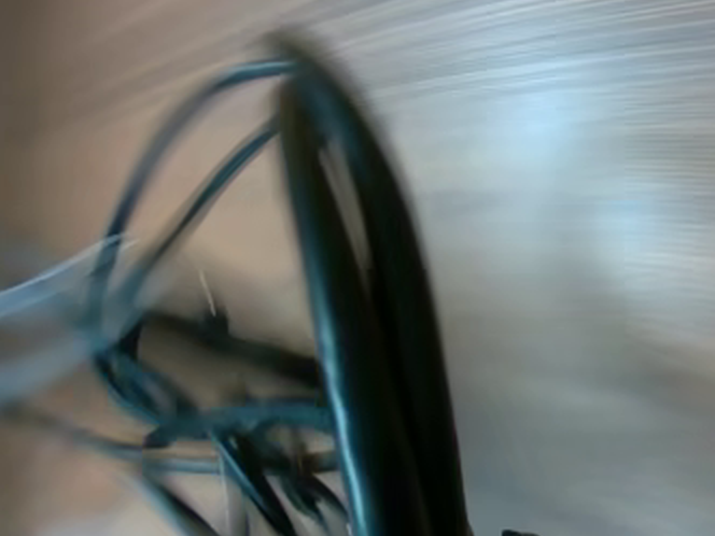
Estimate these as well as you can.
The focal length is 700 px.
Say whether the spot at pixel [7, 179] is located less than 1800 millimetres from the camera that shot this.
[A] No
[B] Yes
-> B
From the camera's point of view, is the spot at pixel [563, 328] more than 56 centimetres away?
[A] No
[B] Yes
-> A
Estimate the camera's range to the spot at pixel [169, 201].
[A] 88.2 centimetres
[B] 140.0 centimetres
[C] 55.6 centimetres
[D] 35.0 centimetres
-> C
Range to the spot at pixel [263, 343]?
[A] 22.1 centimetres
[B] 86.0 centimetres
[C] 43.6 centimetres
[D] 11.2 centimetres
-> C
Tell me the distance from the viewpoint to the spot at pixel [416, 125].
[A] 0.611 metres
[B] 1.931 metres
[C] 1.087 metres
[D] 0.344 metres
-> D
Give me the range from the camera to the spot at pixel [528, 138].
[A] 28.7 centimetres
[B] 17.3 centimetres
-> A
